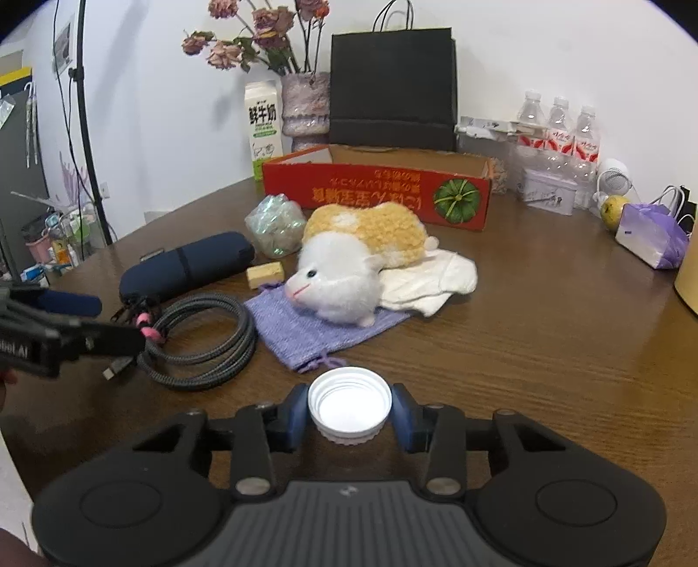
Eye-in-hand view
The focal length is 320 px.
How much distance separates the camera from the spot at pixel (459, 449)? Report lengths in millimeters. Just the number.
70
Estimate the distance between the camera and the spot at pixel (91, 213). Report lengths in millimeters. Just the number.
1302
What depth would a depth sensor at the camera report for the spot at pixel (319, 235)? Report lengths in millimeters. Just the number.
236
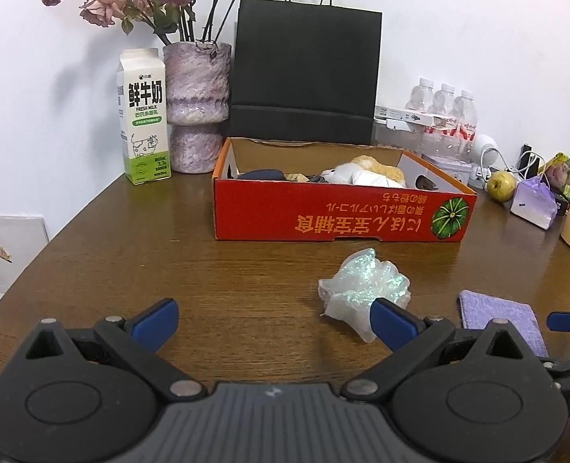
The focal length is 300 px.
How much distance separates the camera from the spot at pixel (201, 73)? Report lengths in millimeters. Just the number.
430
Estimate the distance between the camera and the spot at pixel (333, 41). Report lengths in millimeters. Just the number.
433
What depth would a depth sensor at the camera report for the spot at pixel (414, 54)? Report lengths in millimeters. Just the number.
542
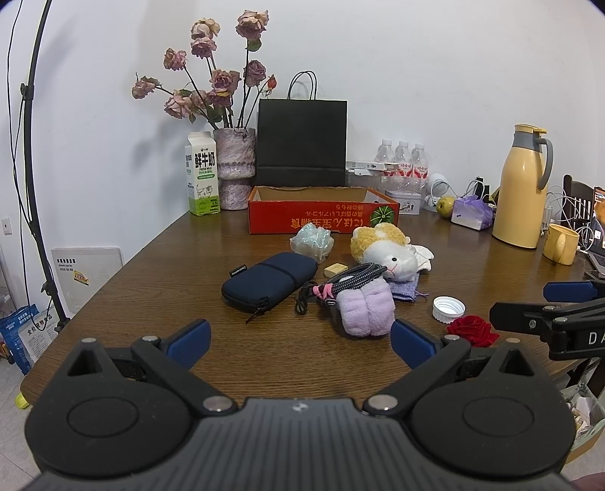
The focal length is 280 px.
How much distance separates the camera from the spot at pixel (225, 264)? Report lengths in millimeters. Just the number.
439
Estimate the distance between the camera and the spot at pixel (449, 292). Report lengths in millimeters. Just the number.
361
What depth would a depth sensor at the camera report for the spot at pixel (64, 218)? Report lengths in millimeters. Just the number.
862
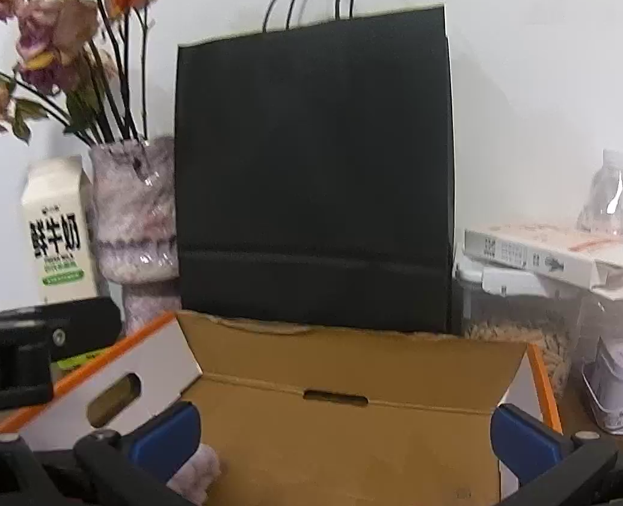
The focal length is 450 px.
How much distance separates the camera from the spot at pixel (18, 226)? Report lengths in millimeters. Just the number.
689
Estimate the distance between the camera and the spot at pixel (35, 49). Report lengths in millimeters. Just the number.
314
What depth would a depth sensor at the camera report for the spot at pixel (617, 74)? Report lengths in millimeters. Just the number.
335
